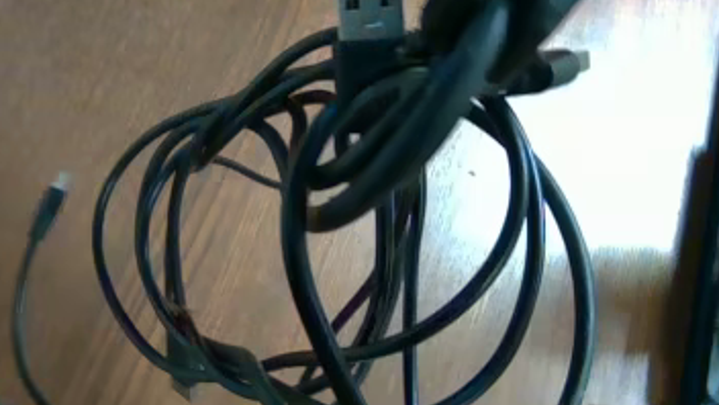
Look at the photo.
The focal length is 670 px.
**Give me the range from the camera to pixel (209, 301). A rough figure will do. Don't use digits.**
Thirty-eight centimetres

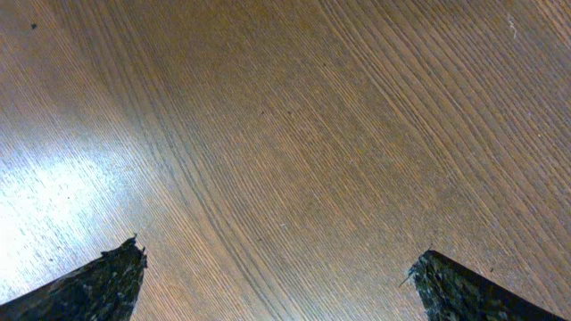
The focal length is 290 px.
**Give me the range from the camera to pixel (425, 121). A rough figure will do. Don't use digits.**
Twenty centimetres

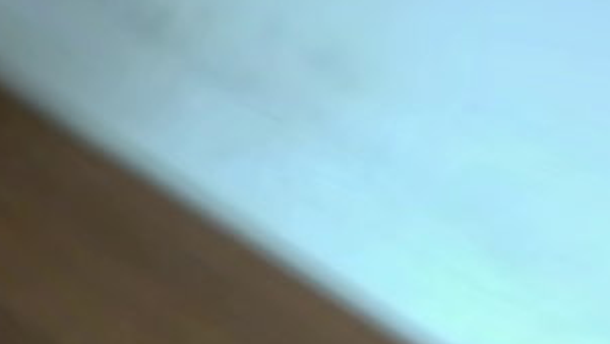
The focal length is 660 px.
**Give me the range from the camera to pixel (181, 228). A rough figure will do. Don't use digits.**
Forty-nine centimetres

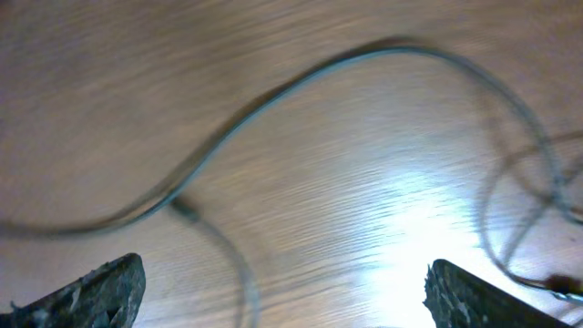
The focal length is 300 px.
**Give me the range from the camera to pixel (32, 296). A rough figure will do. Don't use digits.**
Twenty-one centimetres

